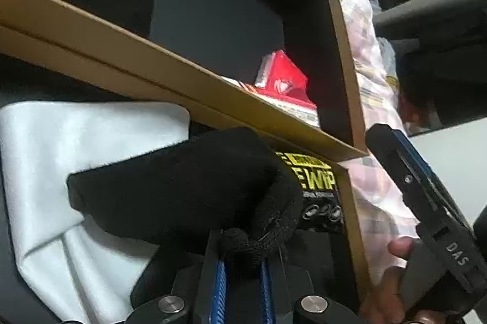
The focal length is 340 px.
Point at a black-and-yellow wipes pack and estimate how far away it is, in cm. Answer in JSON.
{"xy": [321, 206], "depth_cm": 22.1}
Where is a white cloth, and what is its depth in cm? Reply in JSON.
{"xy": [82, 270], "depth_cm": 12.5}
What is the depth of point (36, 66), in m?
0.133
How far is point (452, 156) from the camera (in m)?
0.971
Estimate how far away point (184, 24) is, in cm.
26.4
